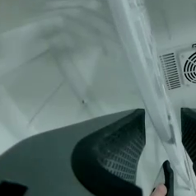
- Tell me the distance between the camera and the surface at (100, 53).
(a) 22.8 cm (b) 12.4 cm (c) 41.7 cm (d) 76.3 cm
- a
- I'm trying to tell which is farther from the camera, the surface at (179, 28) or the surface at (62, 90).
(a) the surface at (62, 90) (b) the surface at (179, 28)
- a
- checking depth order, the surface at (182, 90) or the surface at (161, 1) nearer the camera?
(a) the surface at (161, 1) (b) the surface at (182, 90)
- a
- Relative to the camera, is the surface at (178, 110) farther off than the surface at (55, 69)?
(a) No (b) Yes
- b
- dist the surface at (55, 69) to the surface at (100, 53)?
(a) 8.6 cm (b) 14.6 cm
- a
